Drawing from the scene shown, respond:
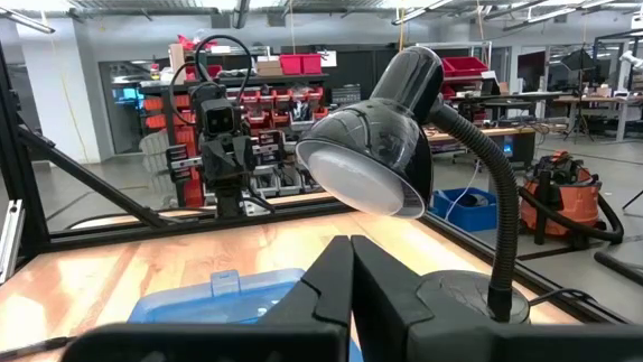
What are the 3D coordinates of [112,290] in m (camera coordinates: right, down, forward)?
(-0.304, 0.160, 0.519)

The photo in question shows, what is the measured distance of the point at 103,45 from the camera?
16.237 feet

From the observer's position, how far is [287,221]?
2.518 ft

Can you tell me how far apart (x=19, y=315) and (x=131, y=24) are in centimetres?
552.3

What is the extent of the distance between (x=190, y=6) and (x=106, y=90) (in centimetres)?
165.4

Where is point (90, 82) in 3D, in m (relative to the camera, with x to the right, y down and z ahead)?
(-3.178, -1.352, 4.918)

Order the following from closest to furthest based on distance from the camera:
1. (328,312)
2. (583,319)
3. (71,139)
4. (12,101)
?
(328,312) → (583,319) → (12,101) → (71,139)

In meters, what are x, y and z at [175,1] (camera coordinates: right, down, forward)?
(-1.932, -2.364, 4.773)

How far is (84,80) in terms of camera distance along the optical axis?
15.981ft

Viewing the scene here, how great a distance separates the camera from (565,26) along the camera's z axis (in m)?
5.015

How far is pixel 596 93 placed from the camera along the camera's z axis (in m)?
3.989

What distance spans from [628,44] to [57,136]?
7483 millimetres

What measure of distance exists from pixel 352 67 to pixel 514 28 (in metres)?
2.291

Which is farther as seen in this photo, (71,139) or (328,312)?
(71,139)

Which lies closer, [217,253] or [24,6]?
[217,253]

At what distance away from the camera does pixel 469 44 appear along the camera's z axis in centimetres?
497.2

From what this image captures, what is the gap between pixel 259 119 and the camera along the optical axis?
2391 millimetres

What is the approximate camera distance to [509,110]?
3.249 m

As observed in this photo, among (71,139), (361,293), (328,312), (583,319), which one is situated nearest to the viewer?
(328,312)

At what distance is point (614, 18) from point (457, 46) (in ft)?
7.099

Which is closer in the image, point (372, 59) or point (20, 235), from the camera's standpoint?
point (20, 235)

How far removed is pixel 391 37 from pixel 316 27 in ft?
3.442

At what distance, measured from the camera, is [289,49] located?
5029 millimetres
